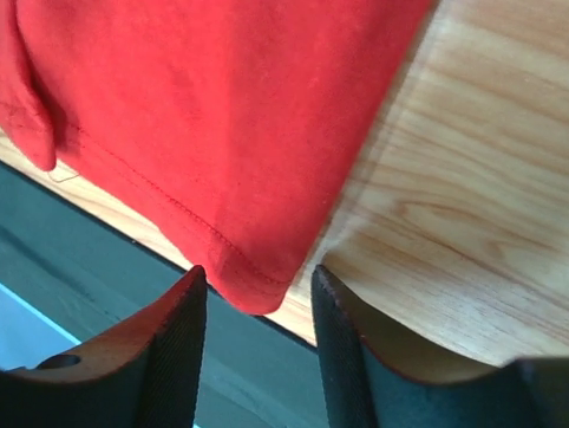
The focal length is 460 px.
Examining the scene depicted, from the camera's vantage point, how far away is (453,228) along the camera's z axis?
116 millimetres

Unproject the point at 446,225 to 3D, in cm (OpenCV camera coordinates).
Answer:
(4.0, 0.3, 11.6)

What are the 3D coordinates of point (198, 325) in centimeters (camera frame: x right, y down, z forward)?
(-2.5, 3.2, 13.1)

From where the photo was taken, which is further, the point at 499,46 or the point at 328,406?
the point at 328,406

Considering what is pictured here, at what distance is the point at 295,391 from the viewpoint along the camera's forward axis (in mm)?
189

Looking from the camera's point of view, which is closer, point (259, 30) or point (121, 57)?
point (259, 30)

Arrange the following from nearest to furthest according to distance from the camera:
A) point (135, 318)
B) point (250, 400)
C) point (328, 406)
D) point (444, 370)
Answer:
point (444, 370), point (135, 318), point (328, 406), point (250, 400)

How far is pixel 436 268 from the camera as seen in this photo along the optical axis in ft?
0.409

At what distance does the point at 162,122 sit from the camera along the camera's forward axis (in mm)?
140

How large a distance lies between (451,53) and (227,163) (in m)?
0.067

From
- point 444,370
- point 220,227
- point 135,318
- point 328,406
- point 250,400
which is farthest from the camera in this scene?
point 250,400

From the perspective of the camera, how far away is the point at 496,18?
0.288 feet

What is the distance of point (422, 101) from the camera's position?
0.103 m

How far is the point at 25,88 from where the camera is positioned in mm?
151

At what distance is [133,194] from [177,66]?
0.056m

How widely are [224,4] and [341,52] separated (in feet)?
0.104

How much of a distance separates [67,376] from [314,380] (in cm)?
12.8

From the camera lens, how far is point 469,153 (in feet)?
0.341

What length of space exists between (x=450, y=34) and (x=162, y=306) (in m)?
0.087

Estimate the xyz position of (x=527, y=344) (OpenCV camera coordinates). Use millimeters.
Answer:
(64, 35, 122)

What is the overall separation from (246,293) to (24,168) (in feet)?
0.457

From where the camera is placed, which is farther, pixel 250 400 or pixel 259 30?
pixel 250 400

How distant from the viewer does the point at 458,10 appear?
0.296 feet
